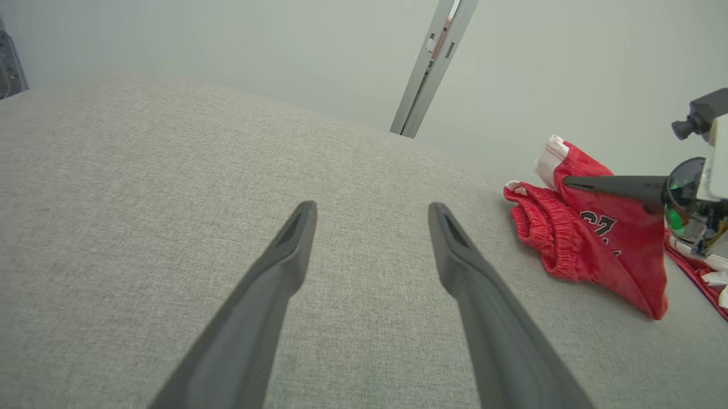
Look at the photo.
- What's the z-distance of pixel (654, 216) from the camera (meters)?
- About 0.241 meters
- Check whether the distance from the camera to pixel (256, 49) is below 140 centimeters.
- Yes
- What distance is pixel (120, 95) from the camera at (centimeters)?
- About 30.7 centimeters
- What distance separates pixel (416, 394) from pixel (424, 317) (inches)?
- About 1.9 inches
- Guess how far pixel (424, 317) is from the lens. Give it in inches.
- About 7.8 inches
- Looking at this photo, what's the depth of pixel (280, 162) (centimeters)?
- About 28.4 centimeters
